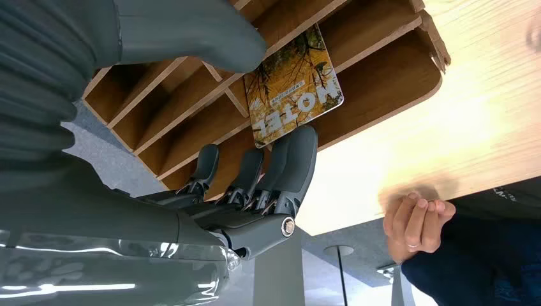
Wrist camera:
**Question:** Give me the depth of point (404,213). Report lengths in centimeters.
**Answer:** 34.7 centimeters.

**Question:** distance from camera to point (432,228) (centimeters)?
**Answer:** 32.3 centimeters.

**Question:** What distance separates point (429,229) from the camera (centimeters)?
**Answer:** 32.4 centimeters.

